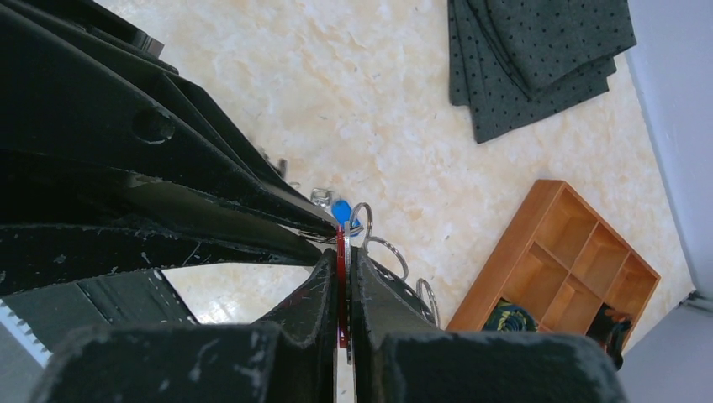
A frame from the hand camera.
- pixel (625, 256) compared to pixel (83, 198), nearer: pixel (83, 198)
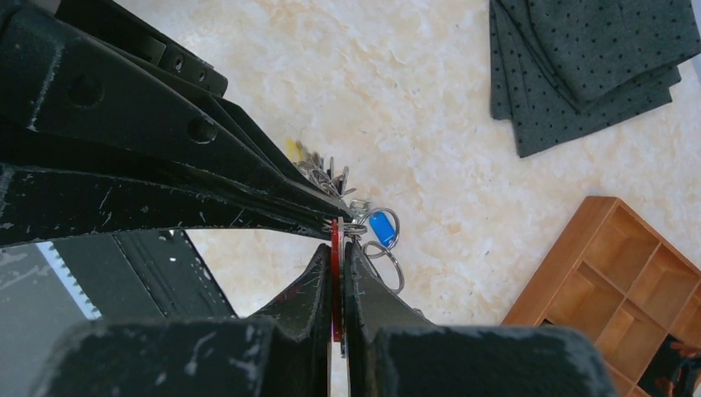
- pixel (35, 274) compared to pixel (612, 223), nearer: pixel (35, 274)
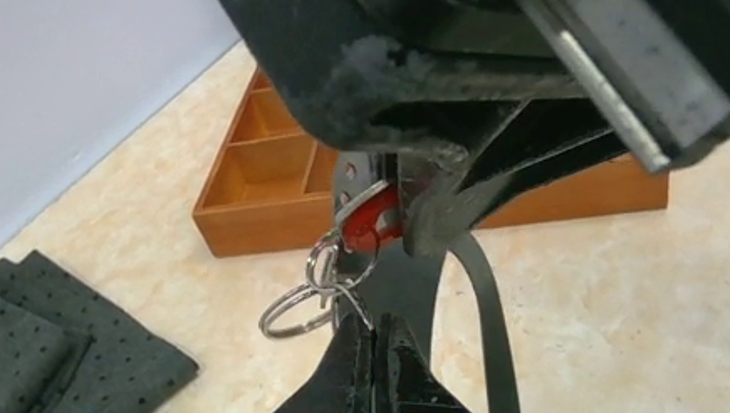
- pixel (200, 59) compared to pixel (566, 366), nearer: pixel (566, 366)
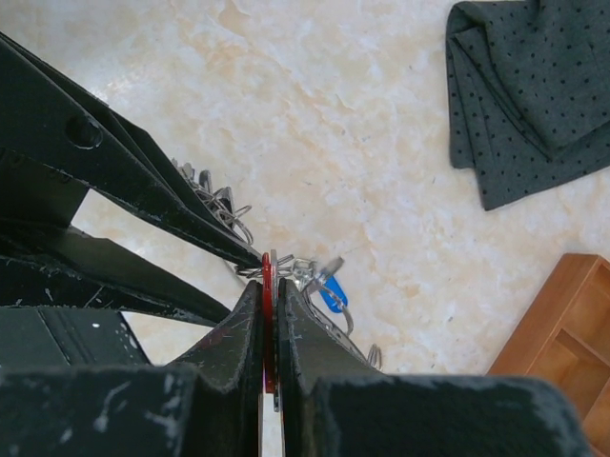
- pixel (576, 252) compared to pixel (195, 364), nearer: pixel (195, 364)
